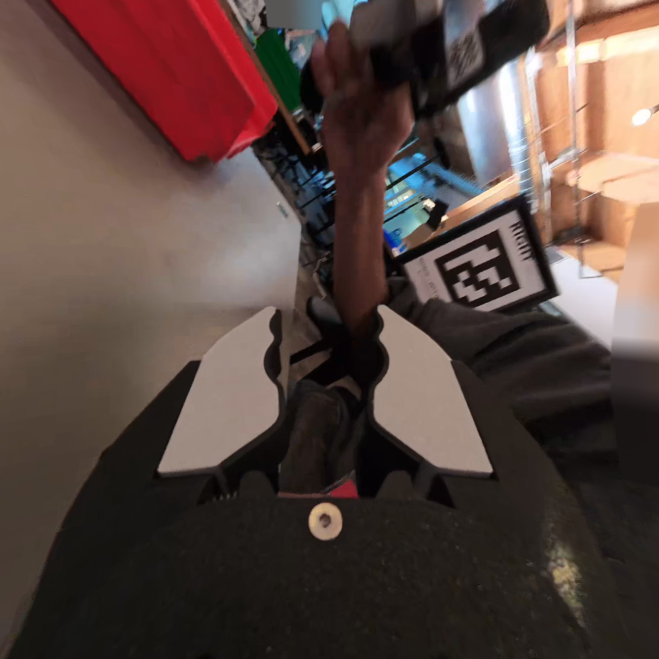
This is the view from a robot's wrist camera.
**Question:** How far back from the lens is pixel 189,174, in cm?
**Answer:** That's 31.0 centimetres.

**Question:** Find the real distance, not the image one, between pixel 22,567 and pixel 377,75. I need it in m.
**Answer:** About 0.335 metres.

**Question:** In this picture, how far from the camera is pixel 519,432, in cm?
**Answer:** Its depth is about 6.9 centimetres.

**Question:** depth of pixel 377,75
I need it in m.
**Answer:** The camera is 0.215 metres from pixel 377,75.

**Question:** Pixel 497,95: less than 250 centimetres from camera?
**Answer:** no

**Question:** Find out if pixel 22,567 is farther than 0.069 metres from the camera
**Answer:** yes

